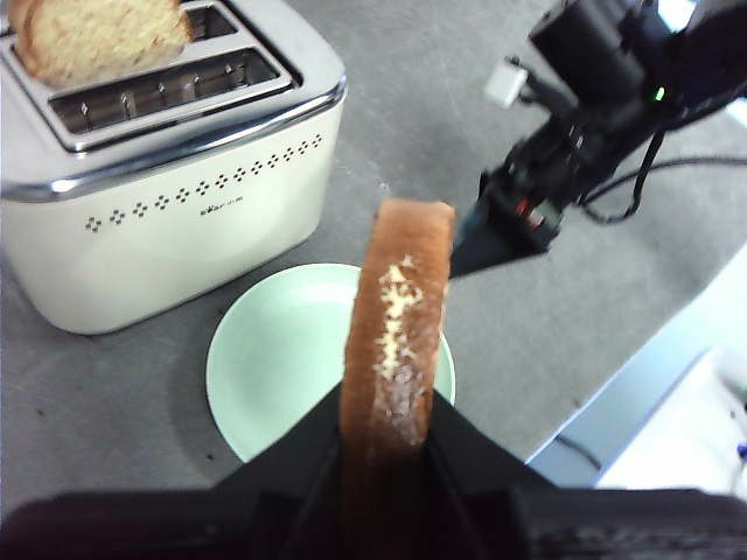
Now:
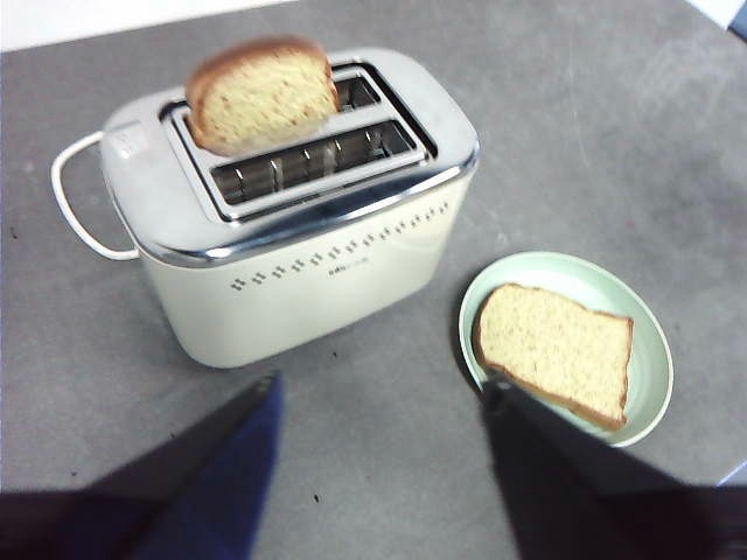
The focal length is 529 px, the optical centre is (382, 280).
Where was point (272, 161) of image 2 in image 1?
[123, 95]
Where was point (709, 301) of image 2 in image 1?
[573, 231]
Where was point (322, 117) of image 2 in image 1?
[174, 47]
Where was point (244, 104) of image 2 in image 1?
[81, 30]
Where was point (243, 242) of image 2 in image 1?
[92, 173]
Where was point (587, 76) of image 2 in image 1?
[452, 32]
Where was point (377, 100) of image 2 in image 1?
[235, 31]
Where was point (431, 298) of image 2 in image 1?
[320, 250]
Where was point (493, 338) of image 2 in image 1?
hidden
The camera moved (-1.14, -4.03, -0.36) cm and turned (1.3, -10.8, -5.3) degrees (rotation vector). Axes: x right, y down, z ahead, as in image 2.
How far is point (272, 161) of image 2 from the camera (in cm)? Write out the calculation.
Match in image 1: (123, 95)
Lens distortion: small
With the camera's turn undone = (123, 95) rotated by (-1.3, 10.8, 5.3) degrees = (255, 103)
Disparity in y = 103 - 161 = -58 px
Pixels from centre = 103 - 280 = -177 px
Depth = (focal length * move down - pixels from centre * move ahead) / disparity = (529 * (-4.03) - (-177) * (-0.36)) / (-58) = (-2131.87 - 63.72) / (-58) = -2195.59 / (-58) = 37.9 cm
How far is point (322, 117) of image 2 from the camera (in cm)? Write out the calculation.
Match in image 1: (174, 47)
Lens distortion: small
With the camera's turn undone = (174, 47) rotated by (-1.3, 10.8, 5.3) degrees = (304, 60)
Disparity in y = 60 - 117 = -57 px
Pixels from centre = 60 - 280 = -220 px
Depth = (focal length * move down - pixels from centre * move ahead) / disparity = (529 * (-4.03) - (-220) * (-0.36)) / (-57) = (-2131.87 - 79.2) / (-57) = -2211.07 / (-57) = 38.8 cm
